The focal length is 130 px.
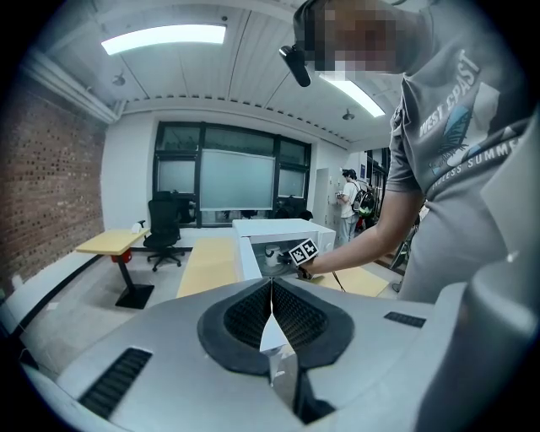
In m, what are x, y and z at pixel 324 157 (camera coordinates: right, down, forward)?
(1.393, -1.526, 3.043)

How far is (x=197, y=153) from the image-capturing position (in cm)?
224.2

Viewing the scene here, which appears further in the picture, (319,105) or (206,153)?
(206,153)

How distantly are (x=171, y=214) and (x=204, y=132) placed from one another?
5.937 ft

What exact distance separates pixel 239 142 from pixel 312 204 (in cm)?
234.4

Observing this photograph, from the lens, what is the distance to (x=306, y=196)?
3.385m

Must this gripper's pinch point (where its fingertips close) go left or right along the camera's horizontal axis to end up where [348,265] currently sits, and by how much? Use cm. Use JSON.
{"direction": "right", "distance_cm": 25.0}

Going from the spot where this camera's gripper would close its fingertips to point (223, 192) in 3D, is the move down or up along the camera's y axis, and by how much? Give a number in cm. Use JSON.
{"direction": "up", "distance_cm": 54.0}

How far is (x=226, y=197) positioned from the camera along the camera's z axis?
2.693 meters

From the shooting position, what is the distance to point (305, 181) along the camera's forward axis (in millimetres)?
3323

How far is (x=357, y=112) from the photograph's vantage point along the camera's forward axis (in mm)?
1789

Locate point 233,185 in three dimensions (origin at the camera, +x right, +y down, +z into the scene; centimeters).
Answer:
(-84.4, -66.1, 269.8)

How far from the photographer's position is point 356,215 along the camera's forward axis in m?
2.343

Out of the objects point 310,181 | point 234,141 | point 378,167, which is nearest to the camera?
point 234,141

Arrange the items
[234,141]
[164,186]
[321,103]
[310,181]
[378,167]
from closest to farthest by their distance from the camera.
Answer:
[321,103]
[164,186]
[234,141]
[310,181]
[378,167]

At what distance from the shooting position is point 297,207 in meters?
1.628

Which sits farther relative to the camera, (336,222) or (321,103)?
(336,222)

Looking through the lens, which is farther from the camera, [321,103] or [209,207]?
[209,207]

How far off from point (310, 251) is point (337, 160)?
11.989ft

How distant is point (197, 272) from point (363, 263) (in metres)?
0.764

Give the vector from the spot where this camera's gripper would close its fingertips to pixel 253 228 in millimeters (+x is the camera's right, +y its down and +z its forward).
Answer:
(-89, 6, 453)

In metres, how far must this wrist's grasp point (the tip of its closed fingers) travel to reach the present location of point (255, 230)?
0.421

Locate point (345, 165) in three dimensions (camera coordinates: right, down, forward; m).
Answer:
(2.212, -1.479, 3.354)

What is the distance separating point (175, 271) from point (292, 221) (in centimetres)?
192.1

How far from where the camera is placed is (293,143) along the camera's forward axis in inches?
118.57

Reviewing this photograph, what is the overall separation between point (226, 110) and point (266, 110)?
81.0cm

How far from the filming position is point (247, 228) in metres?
0.556
